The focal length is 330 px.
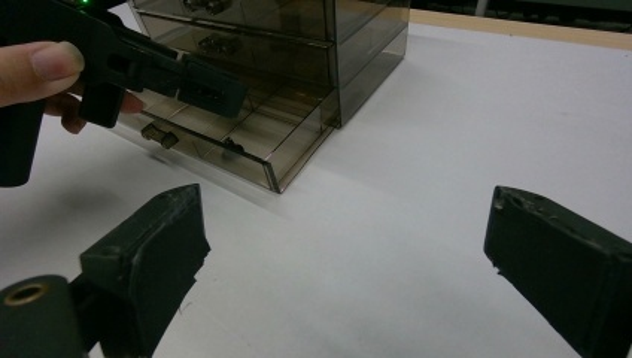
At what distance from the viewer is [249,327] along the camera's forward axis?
0.530 ft

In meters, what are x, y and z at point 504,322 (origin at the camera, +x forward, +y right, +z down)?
(0.151, 0.088, 0.068)

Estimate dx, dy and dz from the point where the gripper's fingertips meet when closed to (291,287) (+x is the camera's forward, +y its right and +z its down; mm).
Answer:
(62, -22, 52)

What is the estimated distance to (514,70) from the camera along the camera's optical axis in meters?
0.293

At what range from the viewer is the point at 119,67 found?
0.148 meters

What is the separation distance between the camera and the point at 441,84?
0.954ft

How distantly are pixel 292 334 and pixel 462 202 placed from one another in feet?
0.416

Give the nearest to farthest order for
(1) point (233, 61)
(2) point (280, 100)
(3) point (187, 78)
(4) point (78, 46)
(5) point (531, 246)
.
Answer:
(5) point (531, 246), (4) point (78, 46), (3) point (187, 78), (1) point (233, 61), (2) point (280, 100)

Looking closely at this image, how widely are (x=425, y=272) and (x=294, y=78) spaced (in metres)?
0.167

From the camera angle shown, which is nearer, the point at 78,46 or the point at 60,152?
the point at 78,46

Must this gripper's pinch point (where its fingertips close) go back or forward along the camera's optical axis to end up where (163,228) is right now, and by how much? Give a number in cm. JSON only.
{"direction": "back", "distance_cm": 4.4}

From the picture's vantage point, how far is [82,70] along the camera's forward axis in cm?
14.4

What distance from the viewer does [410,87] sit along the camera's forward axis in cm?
29.2

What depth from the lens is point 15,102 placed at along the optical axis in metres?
0.150

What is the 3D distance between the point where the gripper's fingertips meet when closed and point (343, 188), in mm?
106

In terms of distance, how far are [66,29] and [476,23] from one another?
1.385 ft

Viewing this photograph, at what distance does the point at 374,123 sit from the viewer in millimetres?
262

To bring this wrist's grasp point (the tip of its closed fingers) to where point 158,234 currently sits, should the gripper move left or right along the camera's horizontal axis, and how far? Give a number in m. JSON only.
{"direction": "left", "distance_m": 0.042}

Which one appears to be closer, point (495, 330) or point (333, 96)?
point (495, 330)

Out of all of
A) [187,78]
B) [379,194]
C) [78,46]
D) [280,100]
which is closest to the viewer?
[78,46]

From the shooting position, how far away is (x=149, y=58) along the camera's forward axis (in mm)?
152

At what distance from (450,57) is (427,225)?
0.209 metres

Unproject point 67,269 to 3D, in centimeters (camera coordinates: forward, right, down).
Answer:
(19.7, -15.1, 5.6)

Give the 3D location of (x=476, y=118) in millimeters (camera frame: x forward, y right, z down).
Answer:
(253, 126, -47)

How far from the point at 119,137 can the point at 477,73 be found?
0.327 metres

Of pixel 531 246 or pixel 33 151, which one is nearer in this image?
pixel 531 246

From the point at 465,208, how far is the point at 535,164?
6.4 cm
